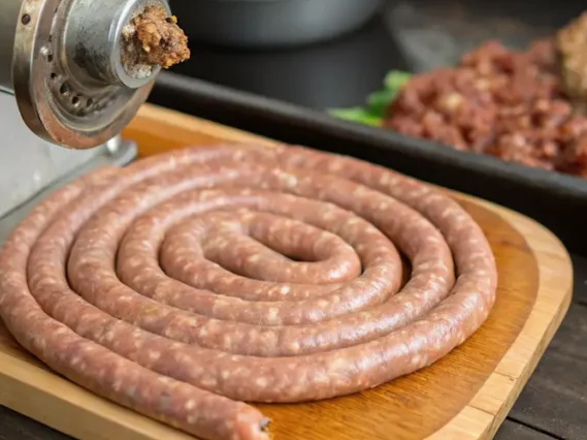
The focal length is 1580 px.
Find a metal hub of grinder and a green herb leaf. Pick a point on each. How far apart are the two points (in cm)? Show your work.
Metal hub of grinder: pixel (87, 31), depth ≈ 73.4 cm
Green herb leaf: pixel (376, 101), depth ≈ 100.1 cm
Difference across the image ≈ 14.9 cm
Depth difference = 100.1 - 73.4 = 26.7 cm
Straight-line distance = √(difference across the image² + depth difference²) = √(14.9² + 26.7²) = 30.6 cm
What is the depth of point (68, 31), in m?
0.74
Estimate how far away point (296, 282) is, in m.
0.78
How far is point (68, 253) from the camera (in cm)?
80.5
